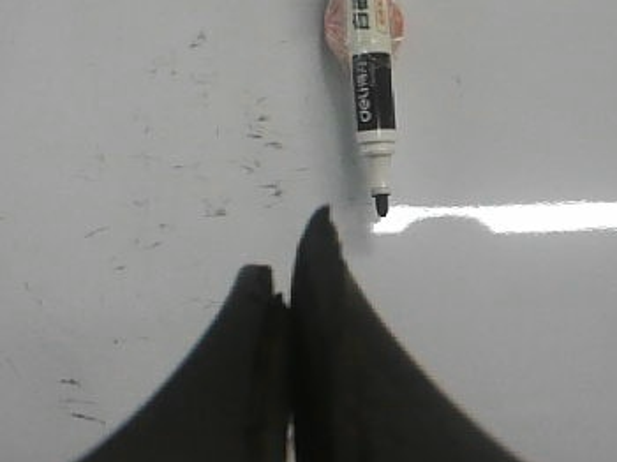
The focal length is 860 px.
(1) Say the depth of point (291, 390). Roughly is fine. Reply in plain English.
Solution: Depth: 11 centimetres.
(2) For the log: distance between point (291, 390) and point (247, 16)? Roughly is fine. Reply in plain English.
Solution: My estimate is 24 centimetres.
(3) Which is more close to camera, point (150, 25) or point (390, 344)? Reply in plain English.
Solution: point (390, 344)
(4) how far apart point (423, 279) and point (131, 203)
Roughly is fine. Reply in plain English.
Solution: Best guess: 11 centimetres.
